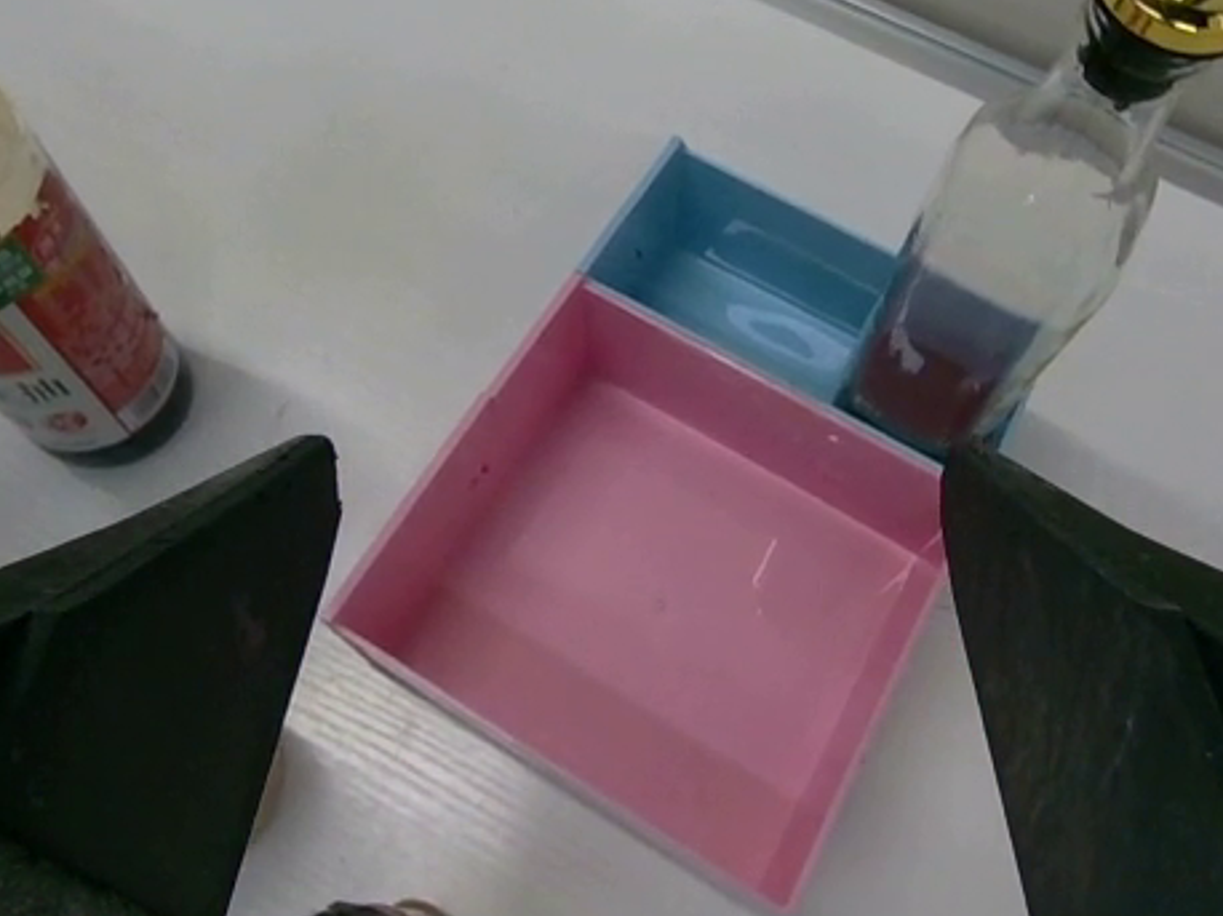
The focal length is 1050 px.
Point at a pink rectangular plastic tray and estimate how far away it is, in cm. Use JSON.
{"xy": [655, 570], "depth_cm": 41.2}
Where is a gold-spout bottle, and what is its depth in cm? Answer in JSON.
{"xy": [1034, 214], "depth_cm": 26.2}
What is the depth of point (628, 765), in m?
0.378
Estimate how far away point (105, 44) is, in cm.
51.8
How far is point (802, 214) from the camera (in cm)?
41.9
